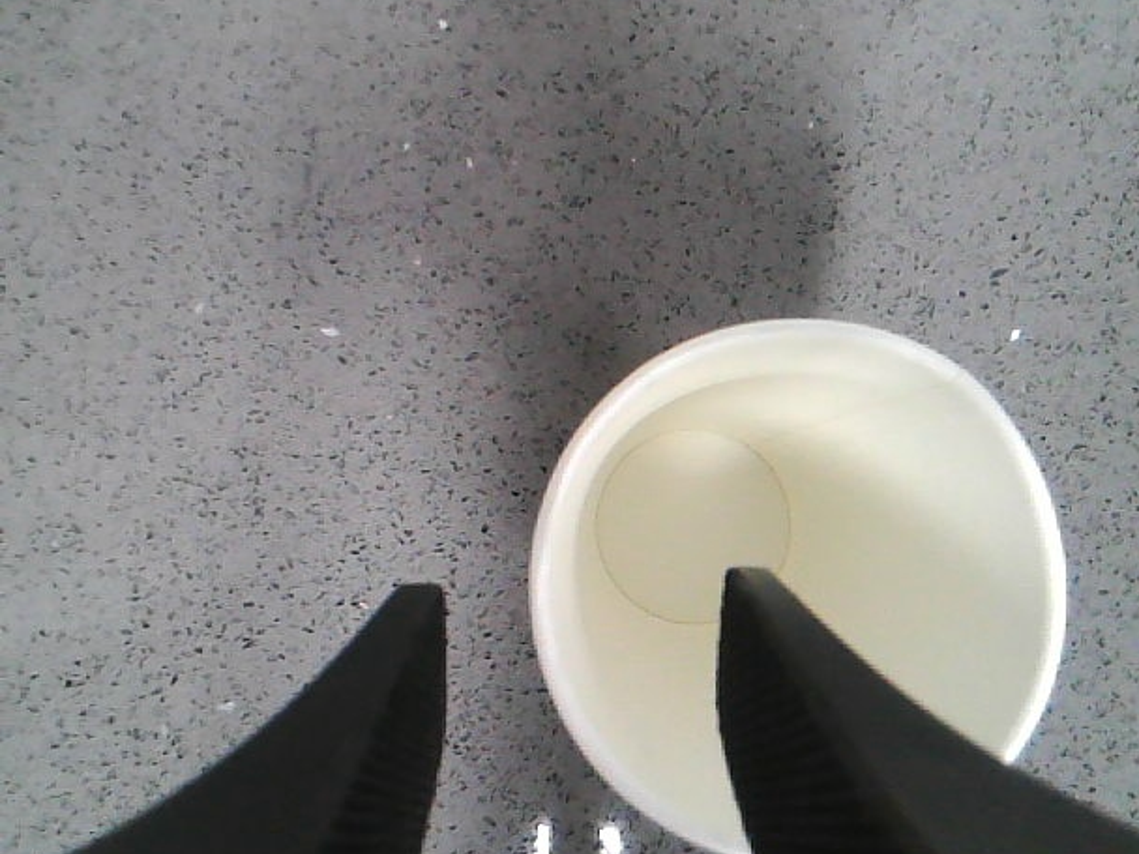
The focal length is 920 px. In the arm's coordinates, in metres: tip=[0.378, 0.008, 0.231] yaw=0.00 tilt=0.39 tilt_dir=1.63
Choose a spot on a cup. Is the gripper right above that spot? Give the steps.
Cup: pixel (817, 452)
Where the gripper would land: (581, 608)
Gap right in the picture ≈ 0.054 m
Gap up in the picture ≈ 0.021 m
Picture right, in the arm's axes = (cos(yaw), sin(yaw)) = (cos(0.00), sin(0.00)) = (1.000, 0.000)
Picture up, in the arm's axes = (-sin(yaw), cos(yaw)) = (0.000, 1.000)
Move = gap right · picture right + gap up · picture up = 0.054 · (1.000, 0.000) + 0.021 · (0.000, 1.000) = (0.054, 0.021) m
Target = tip + move = (0.378, 0.008) + (0.054, 0.021) = (0.432, 0.029) m
Distance to move = √(0.054² + 0.021²) = 0.058 m
Lined up (within 0.02 m)? 0.058 ≥ 0.02, so no
